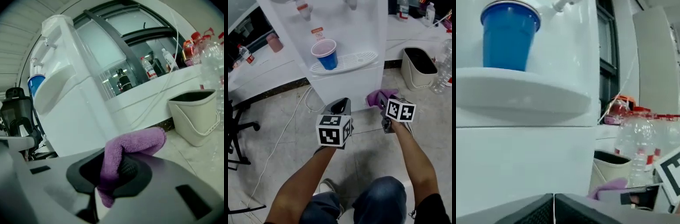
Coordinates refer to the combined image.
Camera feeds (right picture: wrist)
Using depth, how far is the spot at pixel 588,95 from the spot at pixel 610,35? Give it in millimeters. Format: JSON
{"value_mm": 1752}
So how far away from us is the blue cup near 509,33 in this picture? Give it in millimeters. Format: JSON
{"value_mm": 109}
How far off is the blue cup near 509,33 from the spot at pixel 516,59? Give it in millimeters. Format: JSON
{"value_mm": 29}
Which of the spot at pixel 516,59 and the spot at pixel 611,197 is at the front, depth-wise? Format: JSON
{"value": "spot at pixel 516,59"}
